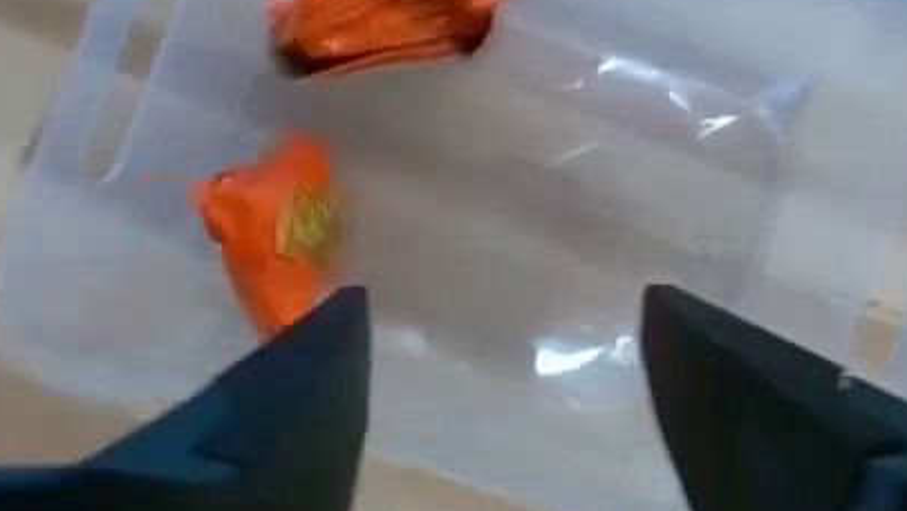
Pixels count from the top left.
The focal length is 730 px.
So if I just push forward from here, do I pass within 2.5 cm of the orange-wrapped candy at pixel (x=388, y=12)? No
How far would the fingers have to move in a straight line to touch the orange wrapper at pixel (x=265, y=205)? 9.7 cm
How far is the orange-wrapped candy at pixel (x=388, y=12) beyond where the jaws currently end, along the gripper axis? 12.4 cm
